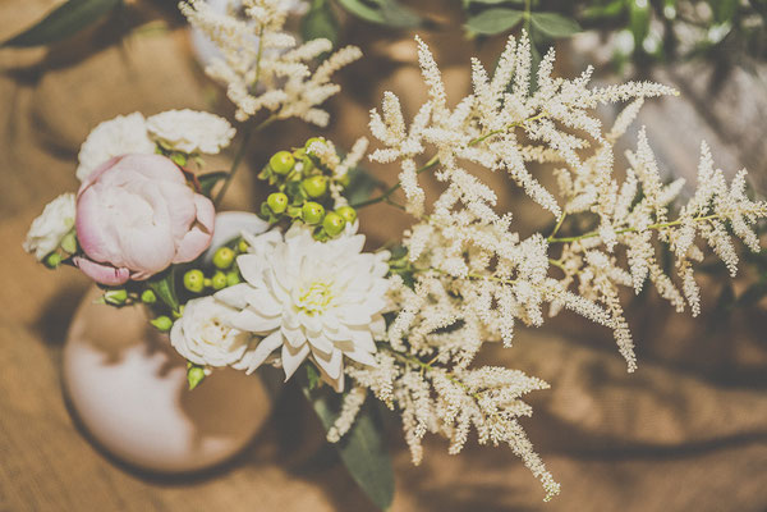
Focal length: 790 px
[INFO] closest to lens, the surface at (353,300) or the white ceramic vase at (155,387): the surface at (353,300)
[INFO] depth at the pink peony at (139,219): 15.6 in
[INFO] 3D distance between the white rose at (191,131) and the green berry cluster at (304,192): 2.8 in
[INFO] camera depth of the surface at (35,410): 22.9 in
[INFO] the green berry cluster at (304,192) z distance from camera: 16.8 in
[INFO] true distance the white ceramic vase at (155,387) to the pink peony at (139,219): 6.1 in
[INFO] depth reading for the white rose at (191,131): 17.0 in
